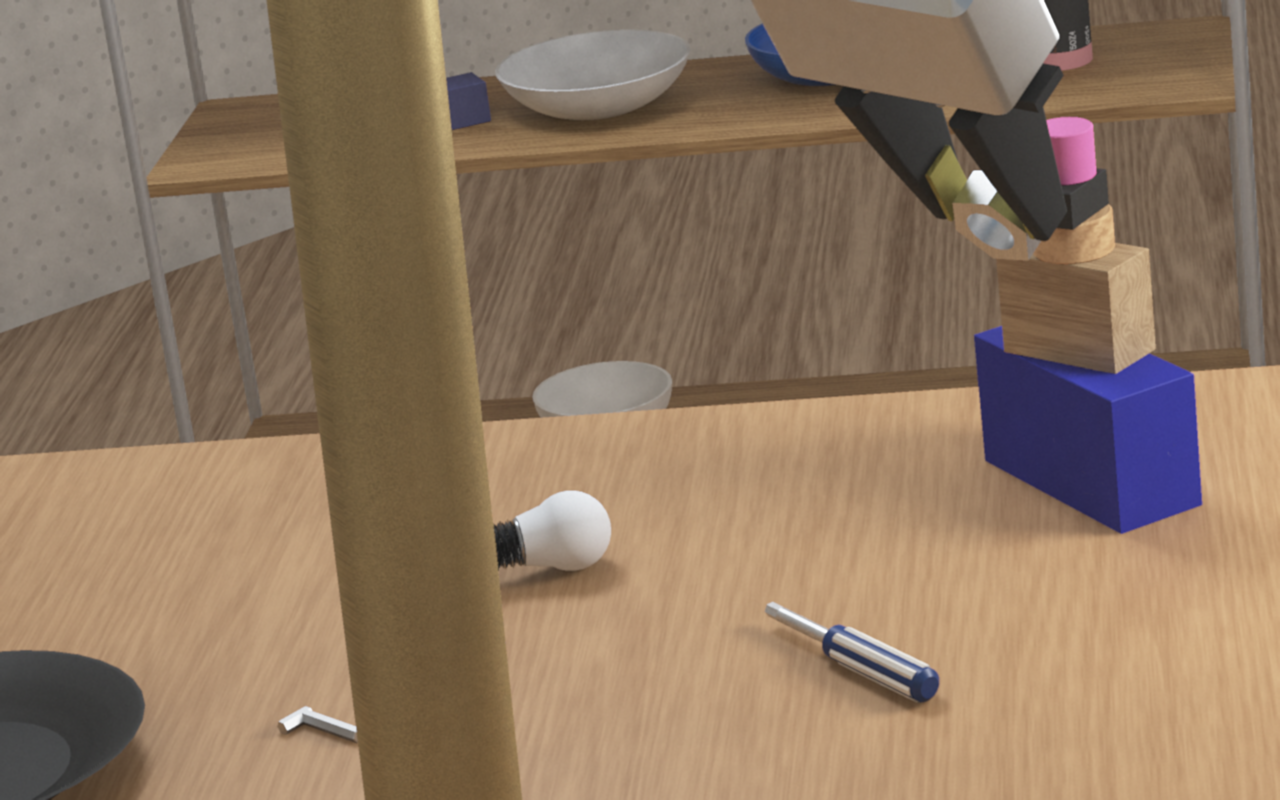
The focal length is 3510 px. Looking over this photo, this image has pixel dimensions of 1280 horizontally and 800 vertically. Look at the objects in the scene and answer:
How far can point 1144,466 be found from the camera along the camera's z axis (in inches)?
70.44

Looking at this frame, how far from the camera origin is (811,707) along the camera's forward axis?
166.1 centimetres

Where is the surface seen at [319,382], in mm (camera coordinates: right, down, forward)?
(-102, -6, 1114)

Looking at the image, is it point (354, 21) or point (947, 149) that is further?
point (947, 149)

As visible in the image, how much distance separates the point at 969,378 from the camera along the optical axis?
3096mm

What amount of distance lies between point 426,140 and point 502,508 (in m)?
0.850

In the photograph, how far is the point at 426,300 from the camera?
1094mm

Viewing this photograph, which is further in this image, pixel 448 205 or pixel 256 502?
pixel 256 502

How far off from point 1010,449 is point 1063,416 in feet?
0.213

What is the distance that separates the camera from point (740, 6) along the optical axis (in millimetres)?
5079

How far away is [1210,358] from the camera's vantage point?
307.3cm

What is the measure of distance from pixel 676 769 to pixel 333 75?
0.627 meters

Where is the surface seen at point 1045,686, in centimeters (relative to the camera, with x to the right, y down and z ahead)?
(19.1, 13.5, 165.3)

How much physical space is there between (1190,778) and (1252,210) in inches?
51.26

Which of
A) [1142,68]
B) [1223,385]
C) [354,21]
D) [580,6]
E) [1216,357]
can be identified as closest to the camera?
[354,21]

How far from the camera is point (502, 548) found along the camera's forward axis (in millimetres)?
1812

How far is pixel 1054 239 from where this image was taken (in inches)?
70.44

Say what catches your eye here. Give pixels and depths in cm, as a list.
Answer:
- hex key (318, 724): 169.7 cm
- bulb (555, 534): 181.1 cm
